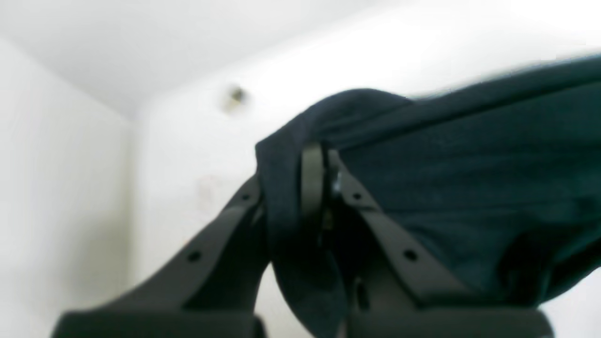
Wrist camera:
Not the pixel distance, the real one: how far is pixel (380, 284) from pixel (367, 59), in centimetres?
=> 47.6 centimetres
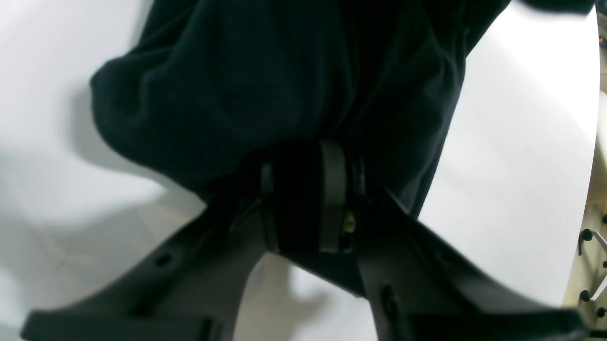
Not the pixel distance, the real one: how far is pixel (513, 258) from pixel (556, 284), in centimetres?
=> 5.6 centimetres
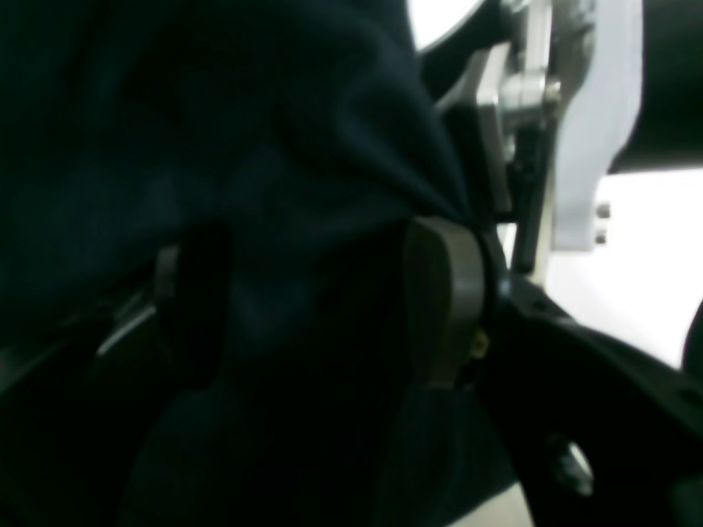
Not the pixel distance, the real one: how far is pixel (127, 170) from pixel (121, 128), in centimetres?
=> 1.6 centimetres
